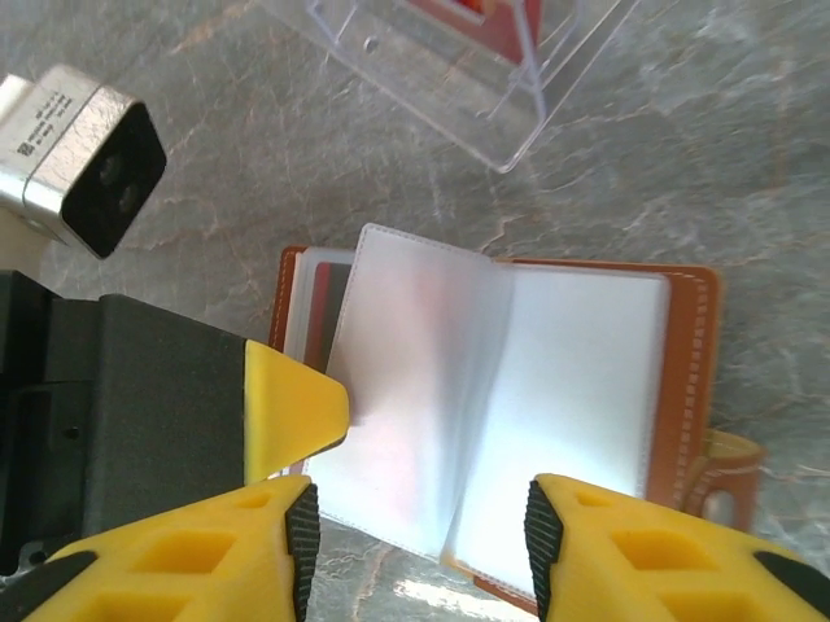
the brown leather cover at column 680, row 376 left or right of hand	right
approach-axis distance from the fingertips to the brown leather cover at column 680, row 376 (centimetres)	4.8
